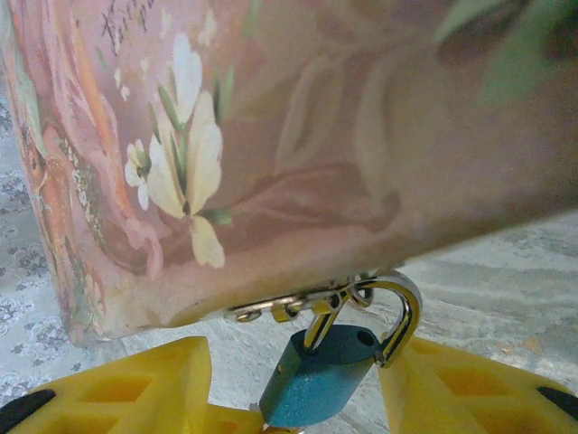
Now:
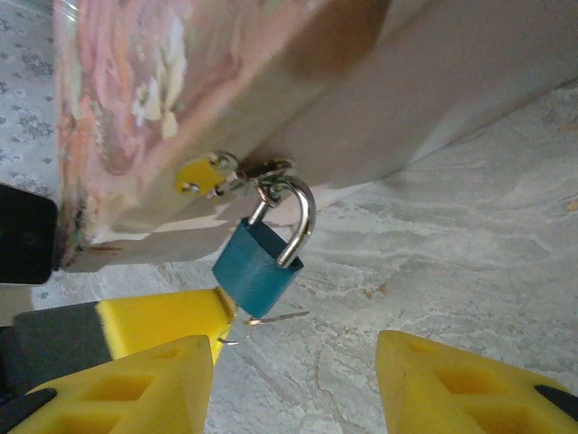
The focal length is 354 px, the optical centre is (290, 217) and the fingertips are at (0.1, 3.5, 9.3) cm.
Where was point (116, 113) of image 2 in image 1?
[99, 169]
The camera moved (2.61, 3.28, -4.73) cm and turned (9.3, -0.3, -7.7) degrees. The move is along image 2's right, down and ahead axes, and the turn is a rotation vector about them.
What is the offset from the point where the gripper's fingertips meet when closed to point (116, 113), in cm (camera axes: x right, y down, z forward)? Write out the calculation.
Match in image 1: (99, 169)
Lens distortion: small
Corrected for the turn = (99, 169) rotated by (-9.3, 0.3, 7.7) degrees = (108, 202)
Parallax in y = 202 − 113 = 89 px
Pixels from centre = 202 − 217 = -15 px
Depth = (focal length × move down − pixels from centre × move ahead) ÷ parallax = (354 × 3.28 − (-15) × (-4.73)) ÷ 89 = (1161.12 − 70.95) ÷ 89 = 1090.17 ÷ 89 = 12.2 cm
Right of the camera = (x − centre x) × depth ÷ focal length = (116 − 290) × 12.2 ÷ 354 = -6.0 cm
Down from the camera = (y − centre y) × depth ÷ focal length = (113 − 217) × 12.2 ÷ 354 = -3.6 cm
From the fingertips = (right, down, depth) − fingertips = (-6.0, -3.6, 12.2) − (0.1, 3.5, 9.3) = (-6.1, -7.1, 2.9) cm
Between the fingers? no
